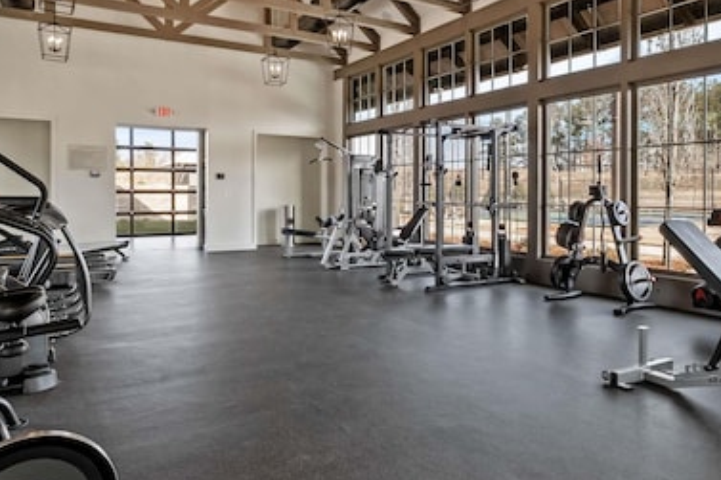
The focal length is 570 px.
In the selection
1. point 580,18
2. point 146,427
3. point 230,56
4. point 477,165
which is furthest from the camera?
point 230,56

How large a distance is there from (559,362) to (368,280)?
403 centimetres

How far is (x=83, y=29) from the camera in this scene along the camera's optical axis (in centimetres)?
985

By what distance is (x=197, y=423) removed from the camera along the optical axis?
3.10 m

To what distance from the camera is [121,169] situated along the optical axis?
15670 millimetres

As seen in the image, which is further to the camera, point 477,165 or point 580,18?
point 477,165

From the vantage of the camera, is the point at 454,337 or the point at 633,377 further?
the point at 454,337

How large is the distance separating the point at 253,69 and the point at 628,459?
10.4 metres

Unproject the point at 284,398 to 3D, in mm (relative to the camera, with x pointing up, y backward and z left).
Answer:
(-894, -3420, 427)

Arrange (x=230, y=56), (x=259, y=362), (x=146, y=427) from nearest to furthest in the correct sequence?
(x=146, y=427) < (x=259, y=362) < (x=230, y=56)

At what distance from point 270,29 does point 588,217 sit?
6013 millimetres

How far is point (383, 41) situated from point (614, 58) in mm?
5334

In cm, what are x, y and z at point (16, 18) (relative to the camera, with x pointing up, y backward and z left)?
(364, -924, 558)

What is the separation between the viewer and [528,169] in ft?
24.3

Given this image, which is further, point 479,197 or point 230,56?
point 230,56

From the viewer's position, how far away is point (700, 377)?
3186 millimetres

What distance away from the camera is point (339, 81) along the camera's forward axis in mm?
11986

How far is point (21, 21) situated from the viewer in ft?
31.1

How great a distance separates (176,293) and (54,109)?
16.8 ft

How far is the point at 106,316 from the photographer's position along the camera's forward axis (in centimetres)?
566

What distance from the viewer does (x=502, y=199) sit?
26.2 ft

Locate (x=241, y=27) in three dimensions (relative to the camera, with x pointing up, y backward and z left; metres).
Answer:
(3.58, -9.28, 1.97)

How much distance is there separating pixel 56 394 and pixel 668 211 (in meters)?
5.65
